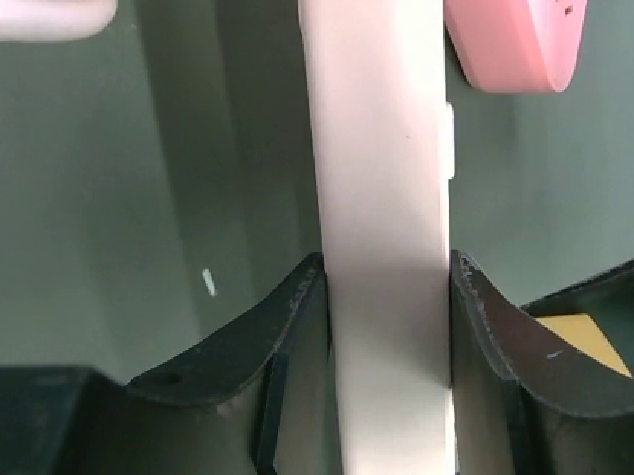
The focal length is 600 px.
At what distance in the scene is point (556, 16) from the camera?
171mm

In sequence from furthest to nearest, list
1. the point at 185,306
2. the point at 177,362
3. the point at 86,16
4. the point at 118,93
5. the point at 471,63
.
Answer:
the point at 471,63 > the point at 185,306 > the point at 118,93 > the point at 86,16 > the point at 177,362

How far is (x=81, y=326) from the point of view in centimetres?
14.3

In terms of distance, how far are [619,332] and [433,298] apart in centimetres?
8.4

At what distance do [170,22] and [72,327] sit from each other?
0.07 meters

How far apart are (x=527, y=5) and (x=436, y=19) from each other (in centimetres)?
6.5

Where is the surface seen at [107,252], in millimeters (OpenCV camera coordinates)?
(-47, 3, 143)

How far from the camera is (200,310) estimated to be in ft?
0.53

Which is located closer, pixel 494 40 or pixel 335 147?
pixel 335 147

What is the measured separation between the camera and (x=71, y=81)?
0.13 metres

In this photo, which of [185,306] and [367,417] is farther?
[185,306]

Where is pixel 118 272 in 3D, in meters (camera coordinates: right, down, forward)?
(-0.046, 0.008, 0.145)

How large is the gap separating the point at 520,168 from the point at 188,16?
14.7 centimetres

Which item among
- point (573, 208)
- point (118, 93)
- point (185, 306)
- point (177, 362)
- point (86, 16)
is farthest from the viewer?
point (573, 208)

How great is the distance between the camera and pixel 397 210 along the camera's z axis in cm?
12.1

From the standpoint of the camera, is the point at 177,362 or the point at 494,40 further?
the point at 494,40

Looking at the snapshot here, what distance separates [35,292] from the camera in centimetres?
13.6

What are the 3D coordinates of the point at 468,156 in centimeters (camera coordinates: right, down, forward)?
(5.5, -2.9, 21.1)

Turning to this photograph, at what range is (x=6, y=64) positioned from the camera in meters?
0.12

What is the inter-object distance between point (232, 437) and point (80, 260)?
86 mm

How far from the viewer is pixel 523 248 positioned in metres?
0.24

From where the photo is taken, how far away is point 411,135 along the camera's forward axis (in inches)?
4.56

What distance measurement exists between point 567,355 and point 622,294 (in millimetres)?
102
